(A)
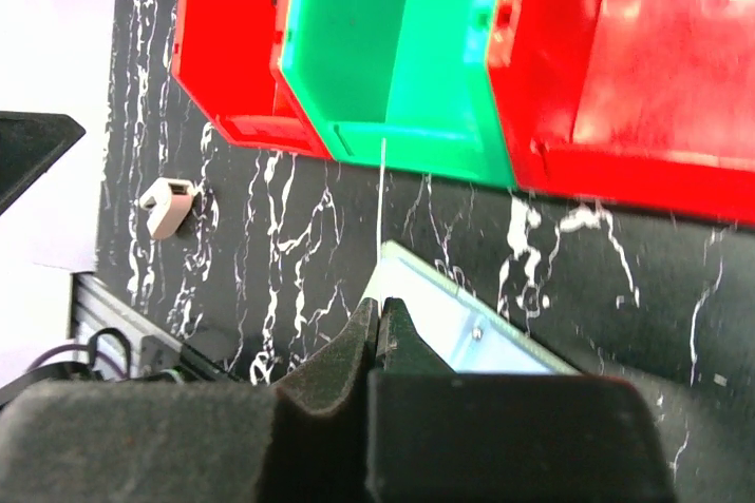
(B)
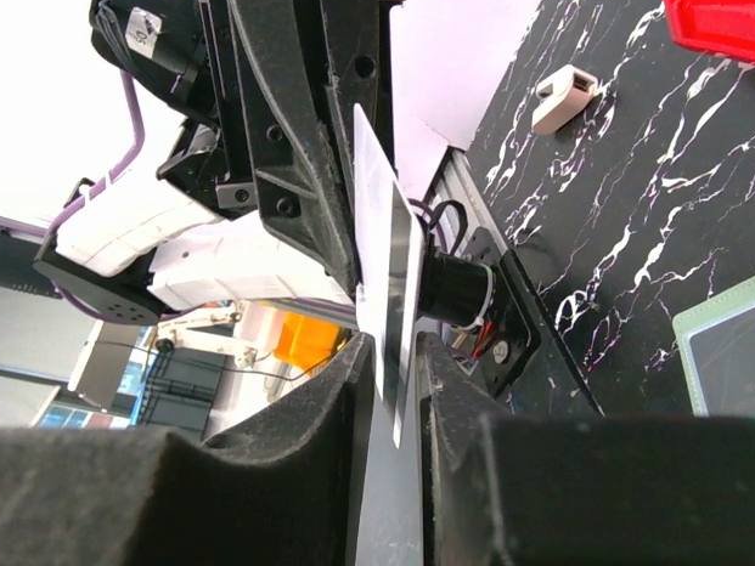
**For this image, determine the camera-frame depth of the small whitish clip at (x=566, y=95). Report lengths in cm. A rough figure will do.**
approx. 43 cm

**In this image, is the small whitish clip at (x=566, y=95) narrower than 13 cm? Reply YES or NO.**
YES

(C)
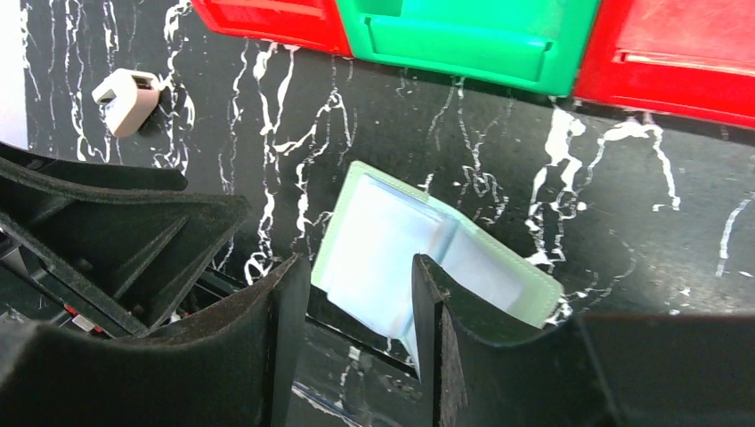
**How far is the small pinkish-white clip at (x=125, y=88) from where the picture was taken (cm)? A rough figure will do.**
approx. 33 cm

